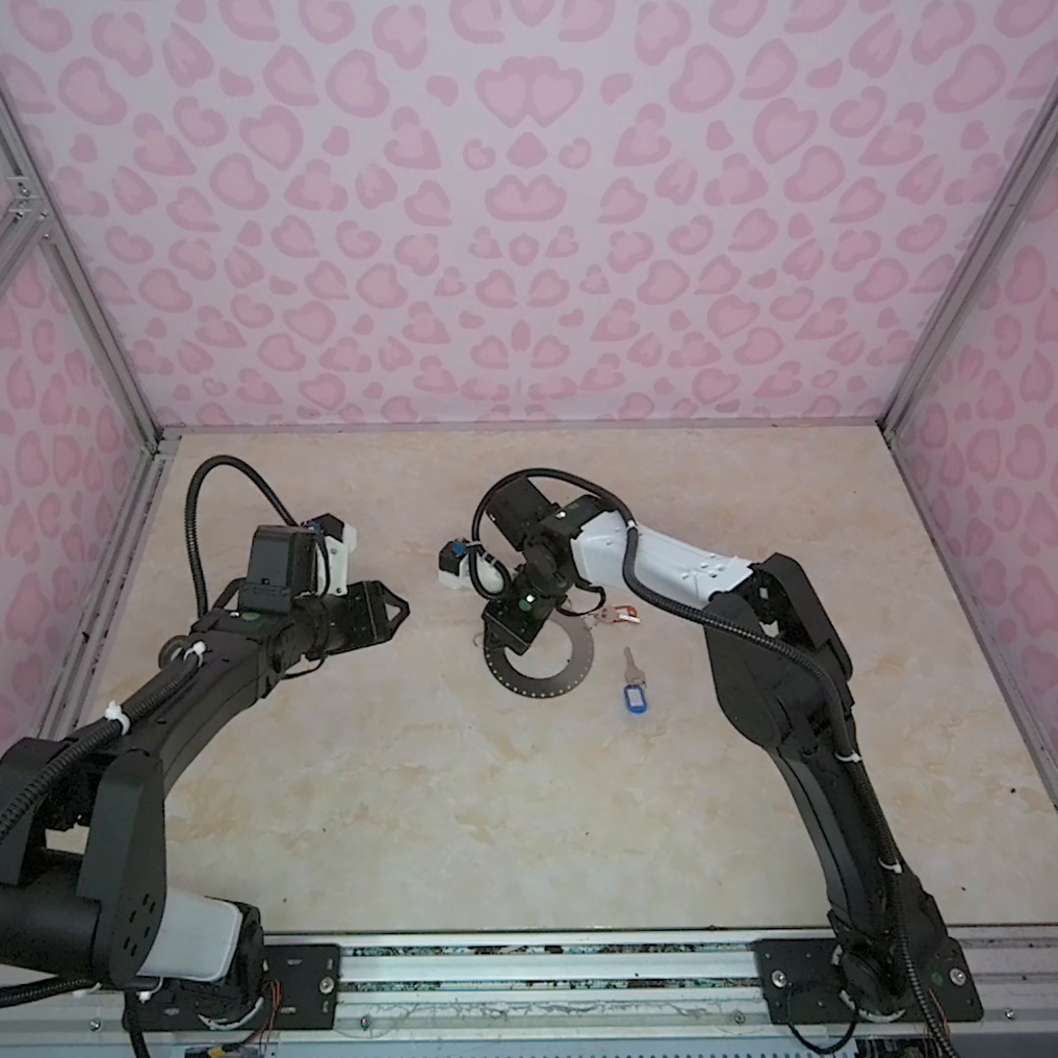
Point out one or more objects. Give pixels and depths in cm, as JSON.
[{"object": "key with blue tag", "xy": [636, 701], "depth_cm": 92.6}]
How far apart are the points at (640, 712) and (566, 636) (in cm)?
13.6
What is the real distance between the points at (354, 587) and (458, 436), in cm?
45.7
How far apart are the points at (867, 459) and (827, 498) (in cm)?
13.1
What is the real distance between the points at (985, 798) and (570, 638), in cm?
48.9
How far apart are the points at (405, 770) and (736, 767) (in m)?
0.378
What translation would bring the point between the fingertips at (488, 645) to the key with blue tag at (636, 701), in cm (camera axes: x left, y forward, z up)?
-17.5, -5.1, -5.7
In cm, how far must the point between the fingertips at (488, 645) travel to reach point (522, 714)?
9.5
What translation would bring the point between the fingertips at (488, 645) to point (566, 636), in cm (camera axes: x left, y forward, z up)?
-10.0, 2.0, 0.8
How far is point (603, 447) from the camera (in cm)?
120.2
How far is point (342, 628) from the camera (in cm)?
78.7
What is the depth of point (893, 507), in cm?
112.6
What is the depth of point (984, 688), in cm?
95.2
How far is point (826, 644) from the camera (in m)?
0.614
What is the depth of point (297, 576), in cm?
72.8
